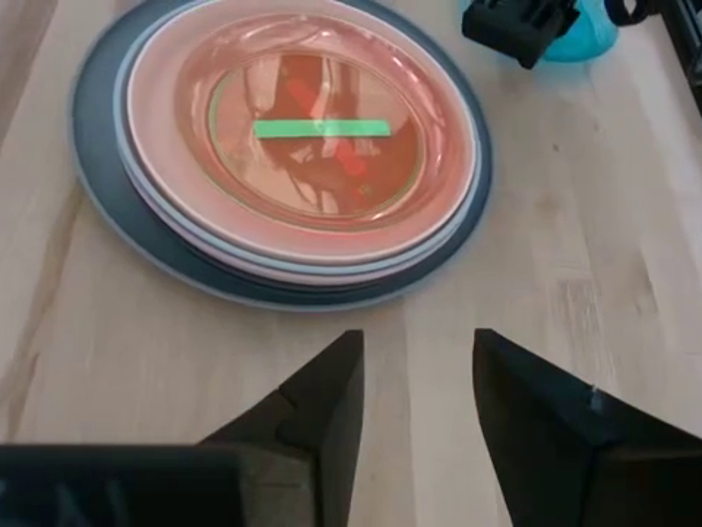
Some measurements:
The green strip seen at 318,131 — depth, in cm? about 26 cm
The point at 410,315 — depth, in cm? about 28 cm
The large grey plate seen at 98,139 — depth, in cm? about 26 cm
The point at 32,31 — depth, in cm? about 31 cm
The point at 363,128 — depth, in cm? about 27 cm
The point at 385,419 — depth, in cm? about 25 cm
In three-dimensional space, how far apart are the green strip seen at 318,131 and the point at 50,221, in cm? about 15 cm
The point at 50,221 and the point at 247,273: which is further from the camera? the point at 50,221
